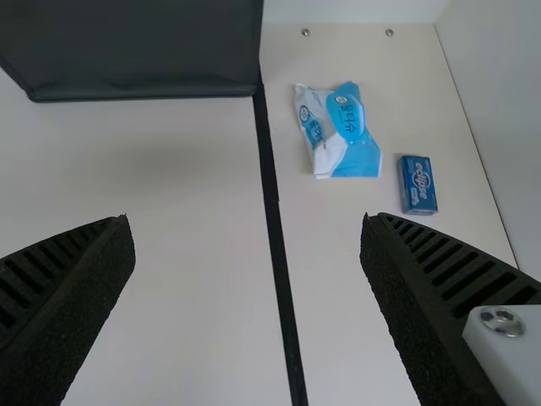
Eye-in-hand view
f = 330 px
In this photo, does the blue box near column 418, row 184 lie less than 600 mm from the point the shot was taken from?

yep

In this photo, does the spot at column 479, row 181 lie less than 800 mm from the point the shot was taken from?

yep

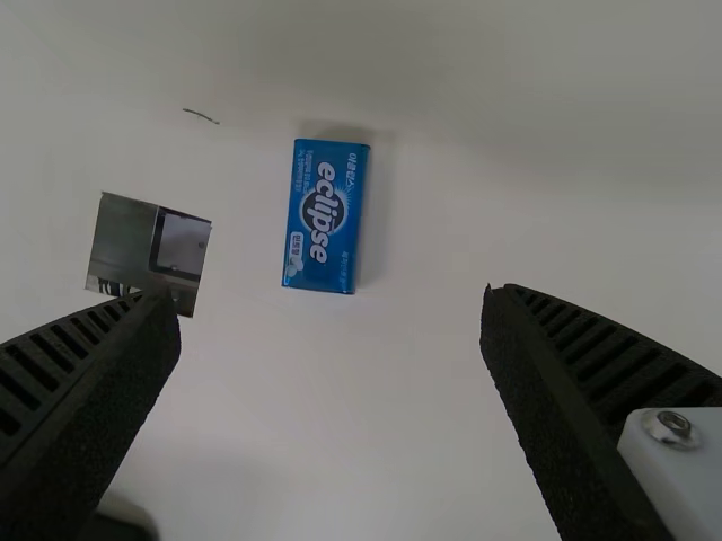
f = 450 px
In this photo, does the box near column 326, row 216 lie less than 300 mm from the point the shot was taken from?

yep

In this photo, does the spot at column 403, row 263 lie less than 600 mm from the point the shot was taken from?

yep

